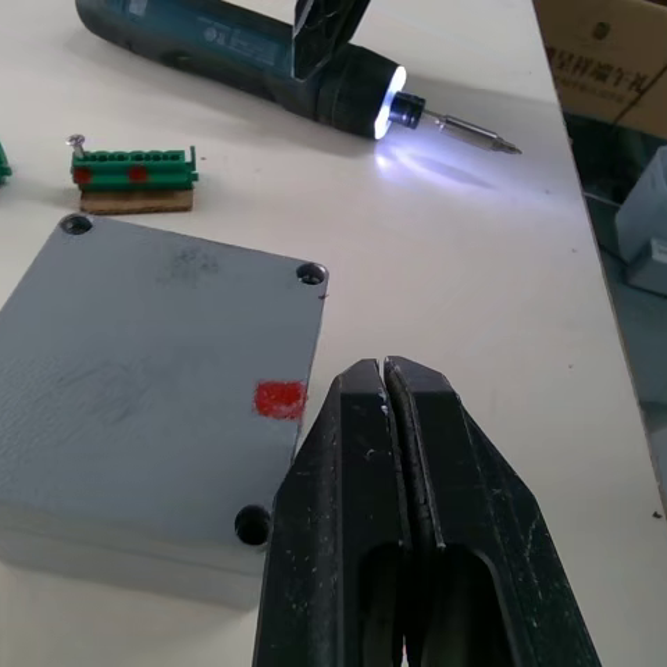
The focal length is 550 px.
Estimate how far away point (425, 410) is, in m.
0.075
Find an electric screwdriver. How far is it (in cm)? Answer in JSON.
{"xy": [303, 66], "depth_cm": 24.0}
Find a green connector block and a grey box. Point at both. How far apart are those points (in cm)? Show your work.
Green connector block: pixel (99, 170), depth ≈ 21.3 cm
Grey box: pixel (111, 437), depth ≈ 10.9 cm
Offset in the image plane ≈ 9.6 cm
Depth offset = 21.3 − 10.9 = 10.4 cm
Distance = √(offset in the image plane² + depth offset²) = √(9.6² + 10.4²) = 14.2 cm
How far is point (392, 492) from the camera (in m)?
0.063
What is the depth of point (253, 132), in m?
0.263
